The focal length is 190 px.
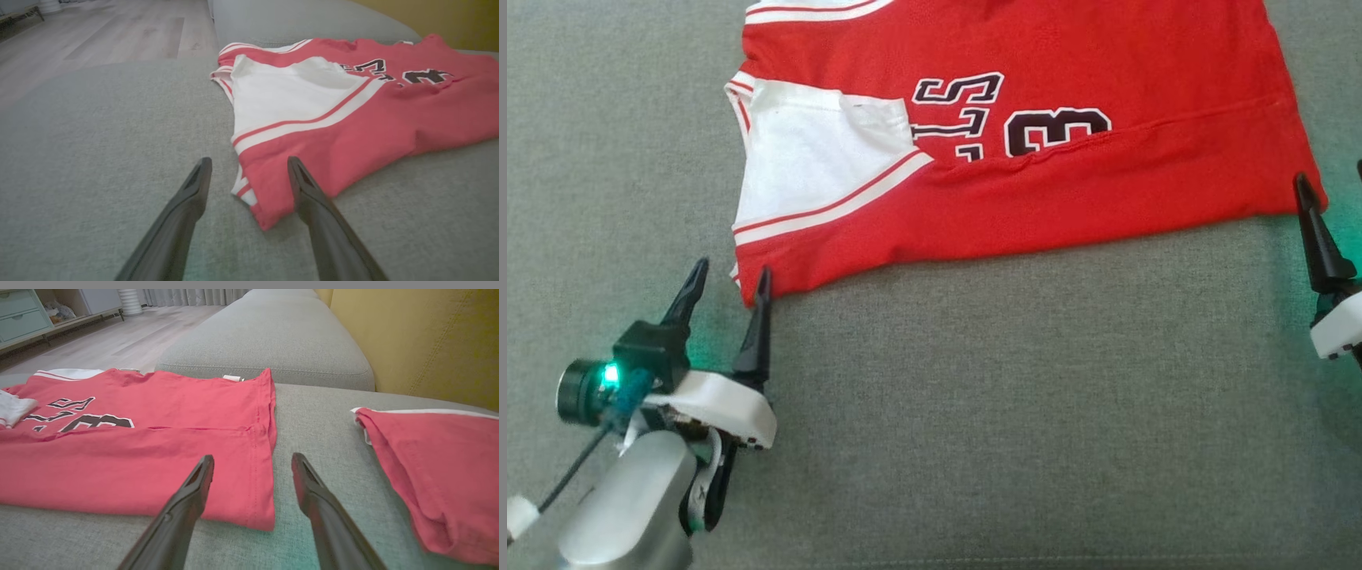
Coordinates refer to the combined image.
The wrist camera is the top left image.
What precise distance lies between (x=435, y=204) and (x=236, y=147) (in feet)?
0.420

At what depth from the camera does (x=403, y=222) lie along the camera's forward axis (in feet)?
0.340

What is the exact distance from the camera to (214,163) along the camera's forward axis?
0.130 m

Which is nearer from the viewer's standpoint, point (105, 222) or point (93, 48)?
point (105, 222)

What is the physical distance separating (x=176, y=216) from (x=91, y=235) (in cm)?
7.2

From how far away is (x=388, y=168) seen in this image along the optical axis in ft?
0.420

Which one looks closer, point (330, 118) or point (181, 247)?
point (181, 247)

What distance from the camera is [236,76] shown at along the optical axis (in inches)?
7.92

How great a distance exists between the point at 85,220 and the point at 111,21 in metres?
2.380

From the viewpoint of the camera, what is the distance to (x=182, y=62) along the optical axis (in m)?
0.268

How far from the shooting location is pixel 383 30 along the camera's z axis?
1.656 feet

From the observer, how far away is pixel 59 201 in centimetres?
11.2

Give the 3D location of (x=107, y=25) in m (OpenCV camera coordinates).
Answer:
(-1.290, -1.046, 1.710)

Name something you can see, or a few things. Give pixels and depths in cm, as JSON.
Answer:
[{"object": "jersey", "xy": [351, 117], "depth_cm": 15.0}]

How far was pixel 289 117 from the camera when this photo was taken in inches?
5.93

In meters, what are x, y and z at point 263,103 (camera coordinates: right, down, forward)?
(0.013, -0.033, 0.170)

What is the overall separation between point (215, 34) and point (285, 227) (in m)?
1.705
